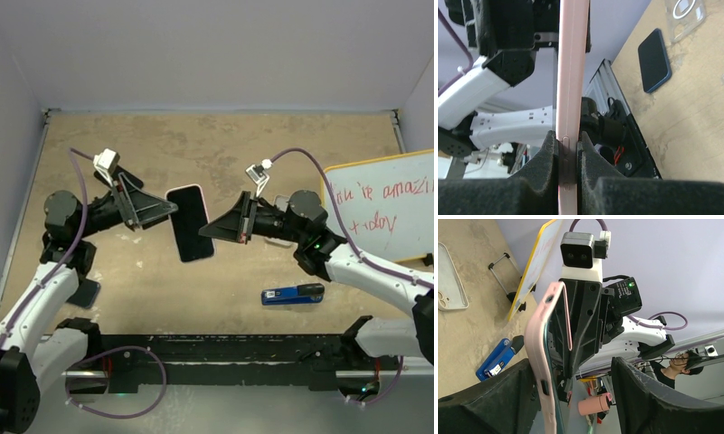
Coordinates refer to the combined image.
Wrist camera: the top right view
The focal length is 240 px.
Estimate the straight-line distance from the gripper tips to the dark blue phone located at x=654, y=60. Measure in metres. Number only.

0.409

